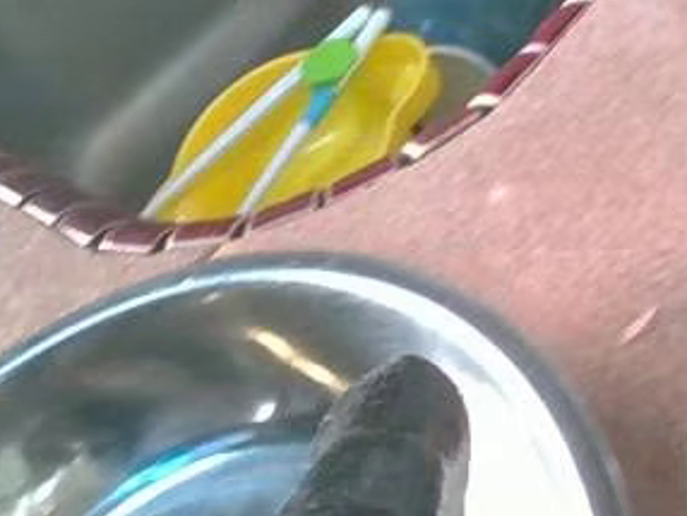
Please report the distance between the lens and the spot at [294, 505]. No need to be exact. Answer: 3 inches
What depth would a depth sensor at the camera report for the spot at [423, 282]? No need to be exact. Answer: 6 inches
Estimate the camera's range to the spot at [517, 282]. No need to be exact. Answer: 7 inches
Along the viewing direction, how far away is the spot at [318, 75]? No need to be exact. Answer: 16 inches
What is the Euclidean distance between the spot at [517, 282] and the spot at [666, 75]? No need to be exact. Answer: 2 inches
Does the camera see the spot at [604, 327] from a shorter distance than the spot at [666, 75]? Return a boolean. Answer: True
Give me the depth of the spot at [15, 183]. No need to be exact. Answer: 11 inches
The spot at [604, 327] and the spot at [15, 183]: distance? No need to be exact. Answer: 7 inches
